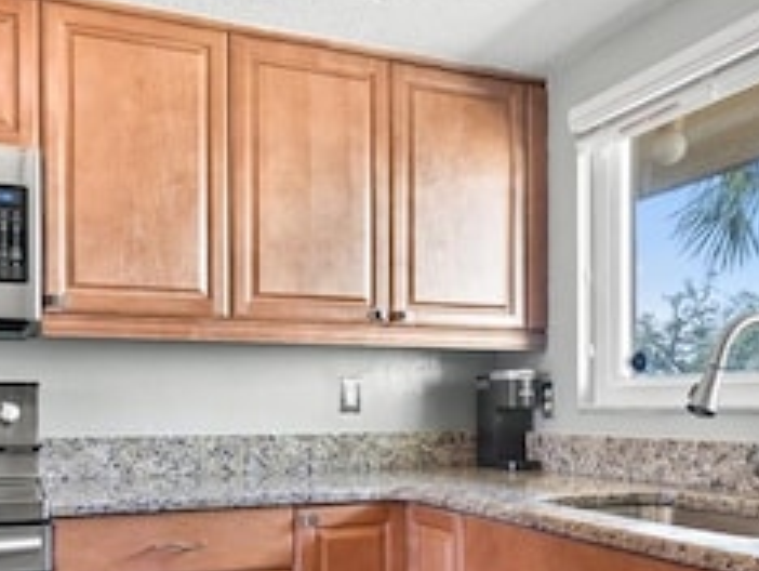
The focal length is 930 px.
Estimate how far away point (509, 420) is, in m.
2.857
